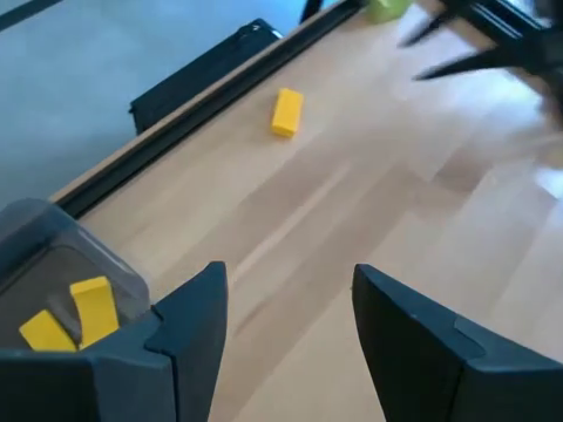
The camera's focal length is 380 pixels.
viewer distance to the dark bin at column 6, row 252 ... 0.33 m
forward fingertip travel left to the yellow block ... 0.38 m
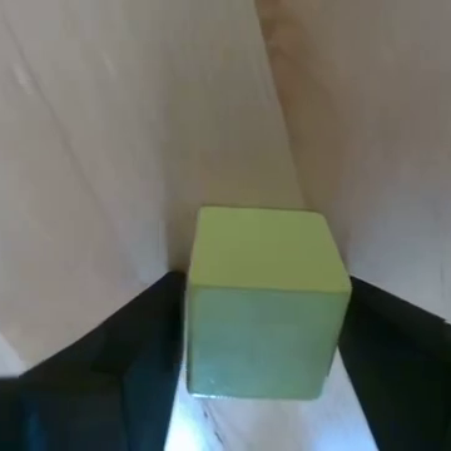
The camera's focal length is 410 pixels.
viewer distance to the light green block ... 0.08 m
